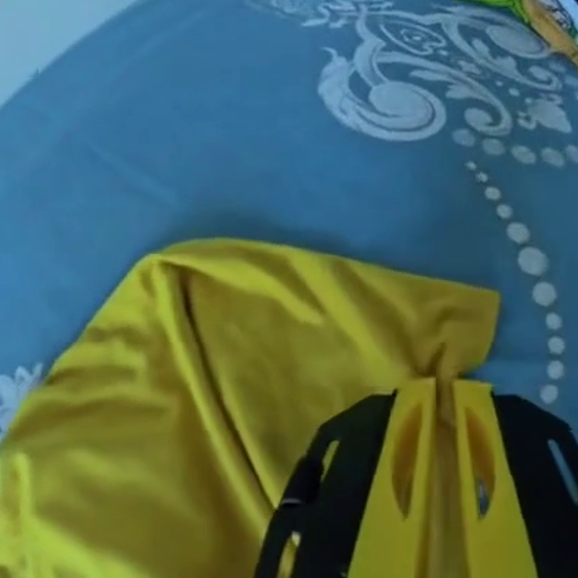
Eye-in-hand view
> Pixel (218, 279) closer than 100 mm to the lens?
No
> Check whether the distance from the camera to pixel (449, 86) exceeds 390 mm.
No
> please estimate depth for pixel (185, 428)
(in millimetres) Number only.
199
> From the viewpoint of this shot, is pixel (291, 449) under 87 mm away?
No
